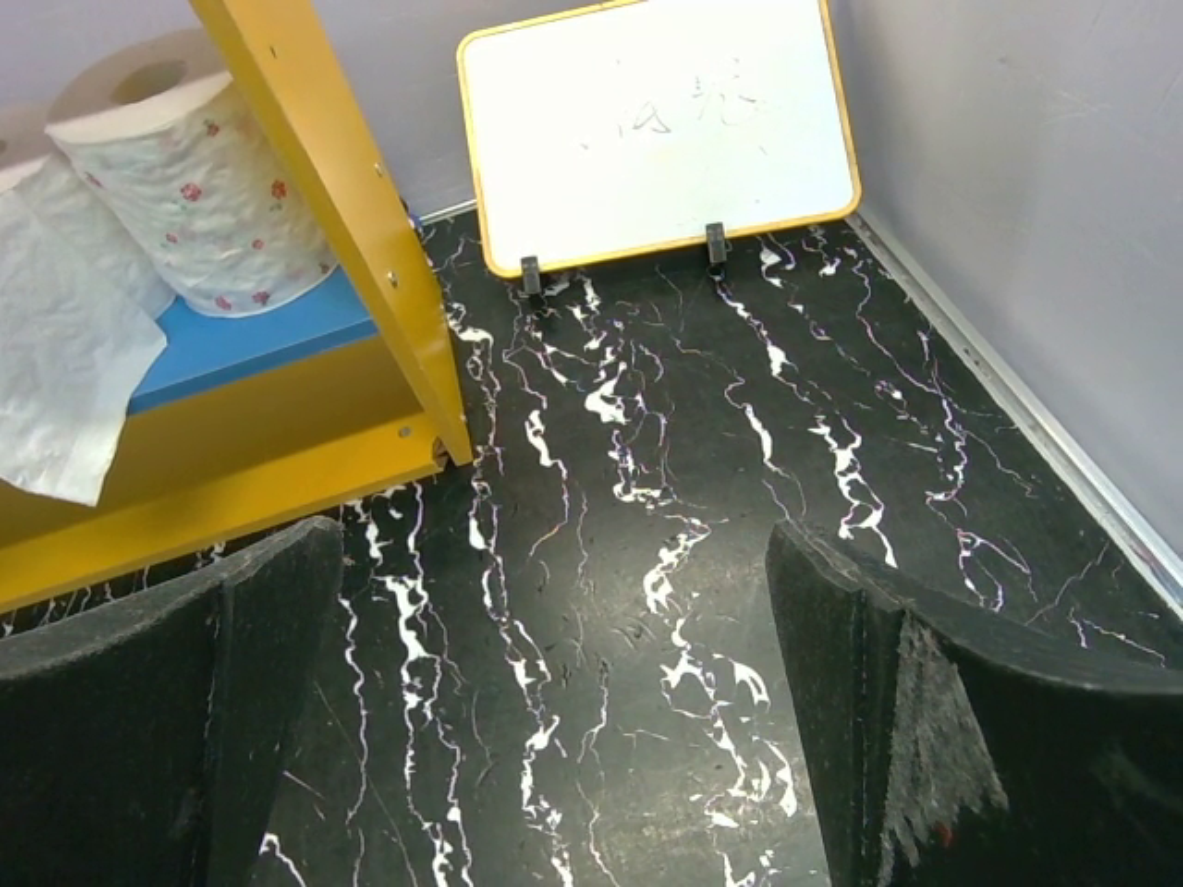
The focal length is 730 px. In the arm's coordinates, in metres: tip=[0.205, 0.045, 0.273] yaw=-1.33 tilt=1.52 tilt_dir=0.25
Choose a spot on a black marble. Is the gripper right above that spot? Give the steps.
Black marble: at (548, 703)
Spot straight below the gripper: (678, 796)
Error right in the image: about -0.067 m
Error up in the image: about 0.051 m
Image right, in the arm's axes = (cos(yaw), sin(yaw)) = (cos(-1.33), sin(-1.33)) = (0.238, -0.971)
Image up, in the arm's axes = (-sin(yaw), cos(yaw)) = (0.971, 0.238)
Move = error right * image right + error up * image up = -0.067 * (0.238, -0.971) + 0.051 * (0.971, 0.238) = (0.034, 0.077) m
Target = tip + move = (0.205, 0.045) + (0.034, 0.077) = (0.239, 0.122) m
Distance to move = sqrt(0.034^2 + 0.077^2) = 0.084 m
Lined up (within 0.02 m)? 0.084 >= 0.02, so no
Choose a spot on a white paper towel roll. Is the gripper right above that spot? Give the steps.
White paper towel roll: at (154, 124)
Spot straight below the gripper: (678, 796)
Error right in the image: about -0.193 m
Error up in the image: about 0.245 m
Image right, in the arm's axes = (cos(yaw), sin(yaw)) = (cos(-1.33), sin(-1.33)) = (0.238, -0.971)
Image up, in the arm's axes = (-sin(yaw), cos(yaw)) = (0.971, 0.238)
Move = error right * image right + error up * image up = -0.193 * (0.238, -0.971) + 0.245 * (0.971, 0.238) = (0.192, 0.246) m
Target = tip + move = (0.205, 0.045) + (0.192, 0.246) = (0.397, 0.291) m
Distance to move = sqrt(0.192^2 + 0.246^2) = 0.312 m
Lined up (within 0.02 m)? 0.312 >= 0.02, so no
